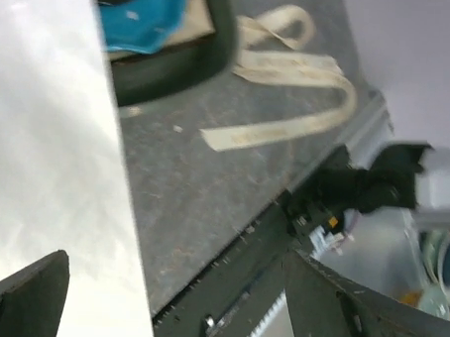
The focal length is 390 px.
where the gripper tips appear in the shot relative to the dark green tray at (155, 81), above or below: Below.
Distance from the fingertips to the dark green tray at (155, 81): 0.285 meters.
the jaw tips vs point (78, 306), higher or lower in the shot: Higher.
